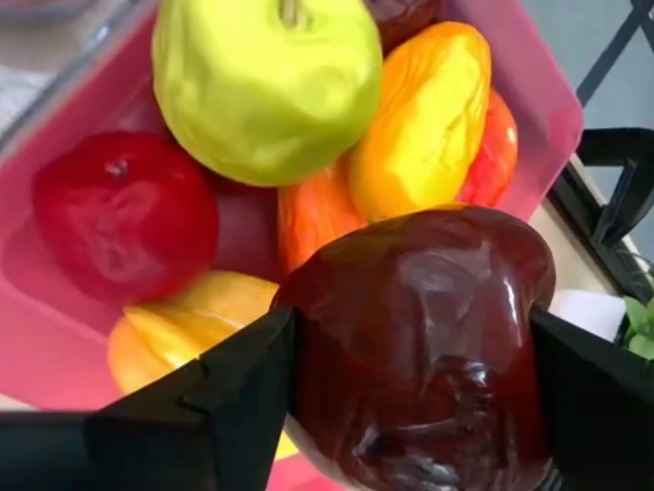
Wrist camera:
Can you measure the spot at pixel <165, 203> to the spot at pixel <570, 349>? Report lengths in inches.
About 5.3 inches.
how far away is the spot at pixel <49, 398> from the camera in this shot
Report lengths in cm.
About 21.5 centimetres.
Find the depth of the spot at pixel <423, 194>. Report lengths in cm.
About 17.1 centimetres.
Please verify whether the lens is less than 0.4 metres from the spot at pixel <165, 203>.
Yes.
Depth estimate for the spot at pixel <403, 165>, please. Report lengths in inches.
About 6.5 inches.
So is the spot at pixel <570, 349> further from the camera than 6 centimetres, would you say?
Yes.
